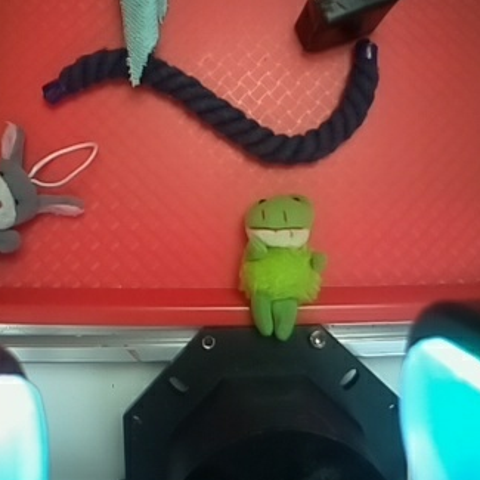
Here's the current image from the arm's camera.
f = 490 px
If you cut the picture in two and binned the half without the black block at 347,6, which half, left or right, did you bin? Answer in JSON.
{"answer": "left"}
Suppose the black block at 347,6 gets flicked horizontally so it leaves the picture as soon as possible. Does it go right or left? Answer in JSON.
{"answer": "right"}
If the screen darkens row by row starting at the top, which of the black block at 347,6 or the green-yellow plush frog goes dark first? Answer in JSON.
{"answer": "the black block"}
